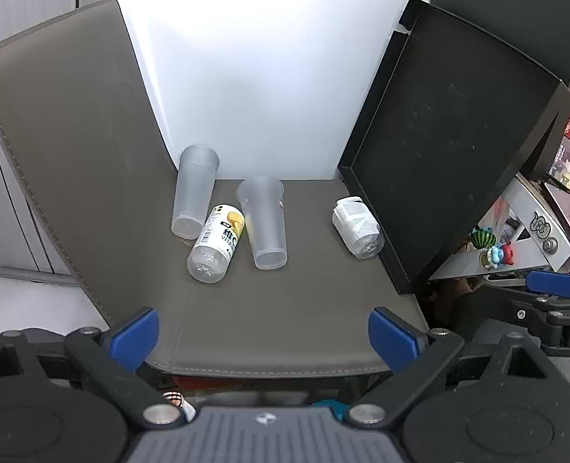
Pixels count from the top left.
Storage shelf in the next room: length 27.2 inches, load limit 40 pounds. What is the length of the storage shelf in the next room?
27.2 inches

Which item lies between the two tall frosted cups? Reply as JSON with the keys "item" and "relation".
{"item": "container with a yellow and white label", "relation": "between the two tall frosted cups"}

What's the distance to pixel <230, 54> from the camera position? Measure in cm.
57.7 centimeters

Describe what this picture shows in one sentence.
A gripper with blue pads faces a dark grey surface holding two frosted cups and two labelled containers, with dark panels at the sides and a white background behind.

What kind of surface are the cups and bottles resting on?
They are resting on a flat, dark grey surface with a stitched-looking edge.

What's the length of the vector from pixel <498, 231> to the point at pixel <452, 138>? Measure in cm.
15.7 centimeters

